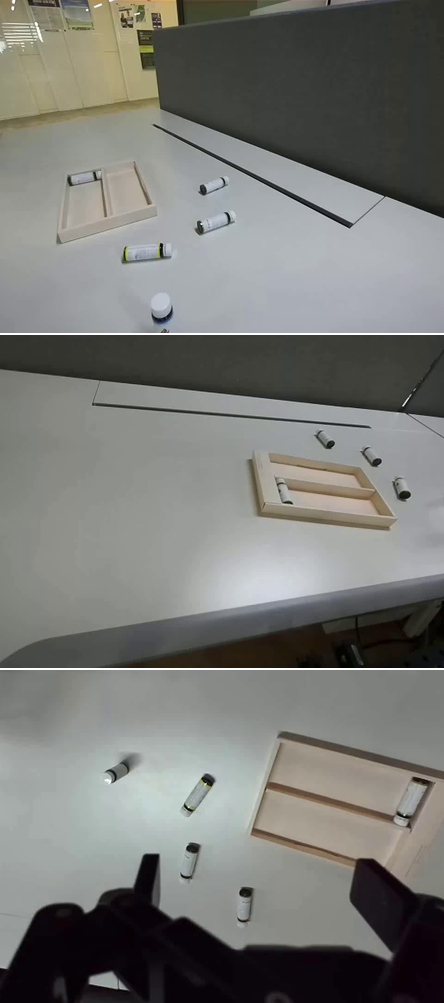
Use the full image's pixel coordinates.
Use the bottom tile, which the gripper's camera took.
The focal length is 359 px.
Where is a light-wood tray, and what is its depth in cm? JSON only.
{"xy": [426, 822], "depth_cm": 57.2}
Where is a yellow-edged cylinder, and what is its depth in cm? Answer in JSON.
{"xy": [197, 794], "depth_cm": 64.3}
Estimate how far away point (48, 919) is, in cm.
10.4
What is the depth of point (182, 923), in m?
0.097
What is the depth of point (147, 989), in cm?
10.2
